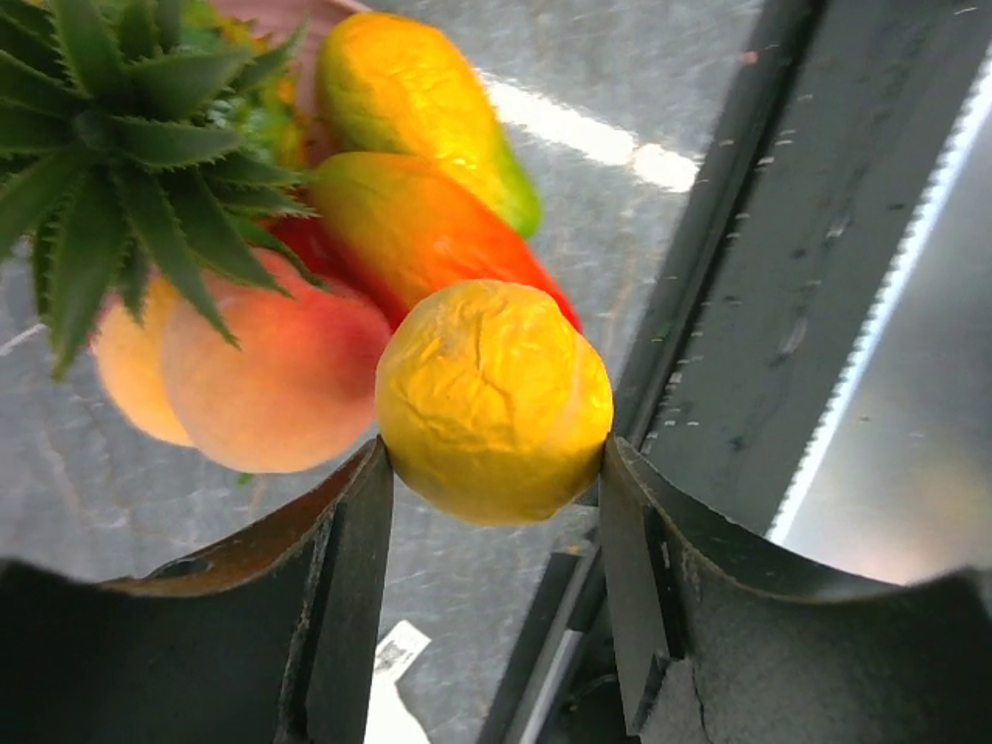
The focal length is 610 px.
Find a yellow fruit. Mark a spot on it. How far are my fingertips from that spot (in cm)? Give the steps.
Where the fingertips would meet: at (498, 450), depth ≈ 14.9 cm
Yellow fruit: at (493, 396), depth ≈ 12.6 cm
Ahead = object depth - fingertip depth = 12.6 - 14.9 = -2.3 cm
Right of the fingertips ≈ -0.1 cm
Down from the fingertips ≈ -1.4 cm
Total distance = sqrt(ahead^2 + right^2 + down^2) = sqrt((-2.3)^2 + (-0.1)^2 + (-1.4)^2) = 2.7 cm
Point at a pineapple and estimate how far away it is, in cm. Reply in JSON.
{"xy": [152, 127], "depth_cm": 12.7}
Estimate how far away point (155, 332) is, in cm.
22.5
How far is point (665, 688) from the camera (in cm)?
7.9
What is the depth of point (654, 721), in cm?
8.5
